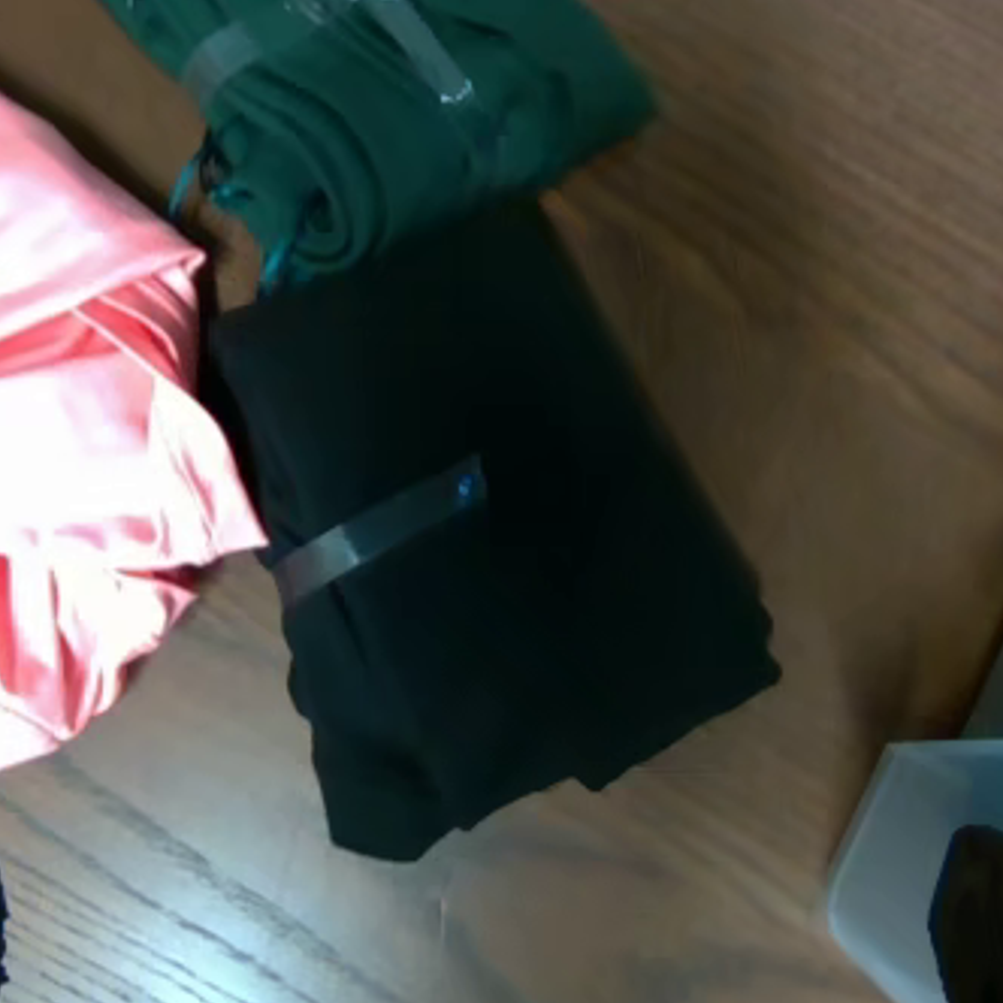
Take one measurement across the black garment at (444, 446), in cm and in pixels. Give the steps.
Real span ≈ 15.9 cm
Opposite edges: (375, 262), (568, 773)
Span in the image = √((568 - 375)² + (773 - 262)²) = 546 px
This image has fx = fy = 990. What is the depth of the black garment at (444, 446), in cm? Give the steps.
Distance from the camera = focal length · real span / span in the image = 990 · 15.9 / 546 = 28.8 cm
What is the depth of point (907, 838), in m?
0.293
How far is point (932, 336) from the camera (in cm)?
34.6
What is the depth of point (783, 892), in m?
0.320
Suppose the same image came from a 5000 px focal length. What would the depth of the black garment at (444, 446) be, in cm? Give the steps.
Distance from the camera = focal length · real span / span in the image = 5000 · 15.9 / 546 = 145.6 cm
